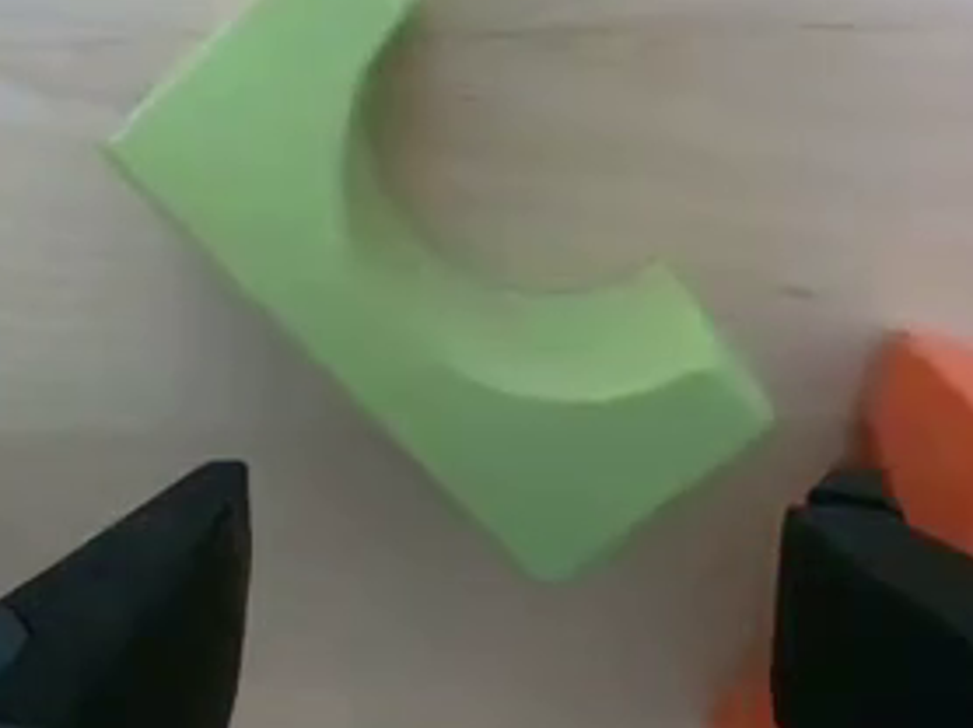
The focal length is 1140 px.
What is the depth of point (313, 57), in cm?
9.3
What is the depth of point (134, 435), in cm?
14.0
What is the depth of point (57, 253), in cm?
13.2
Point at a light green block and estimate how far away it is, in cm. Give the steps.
Pixel: (572, 400)
Edges: (225, 29), (662, 502)
Span in the image = √((662 - 225)² + (502 - 29)²) = 644 px
True span ≈ 5.7 cm
Distance from the camera = focal length × true span / span in the image = 1140 × 5.7 / 644 = 10.1 cm
